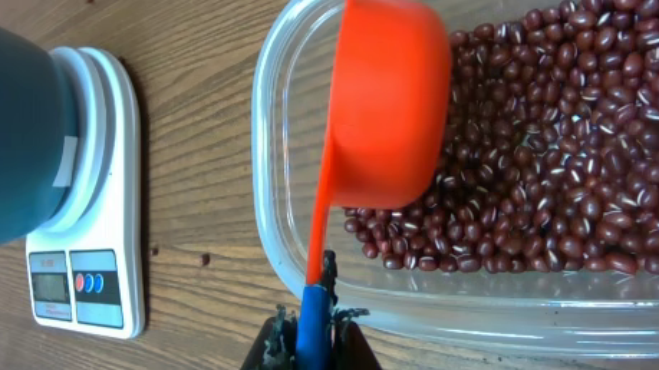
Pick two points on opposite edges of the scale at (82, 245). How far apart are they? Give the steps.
Physical span: about 21.1 cm
Opposite edges: (79, 47), (86, 331)
Span in pixels = sqrt((86 - 79)^2 + (331 - 47)^2) = 284 px
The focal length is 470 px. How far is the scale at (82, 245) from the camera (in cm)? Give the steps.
Distance from the camera = focal length * physical span / span in pixels = 470 * 21.1 / 284 = 34.9 cm
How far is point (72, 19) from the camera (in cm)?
43.6
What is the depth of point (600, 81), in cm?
14.7
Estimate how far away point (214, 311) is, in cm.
28.5
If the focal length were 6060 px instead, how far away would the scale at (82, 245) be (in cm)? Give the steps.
Distance from the camera = focal length * physical span / span in pixels = 6060 * 21.1 / 284 = 450.2 cm
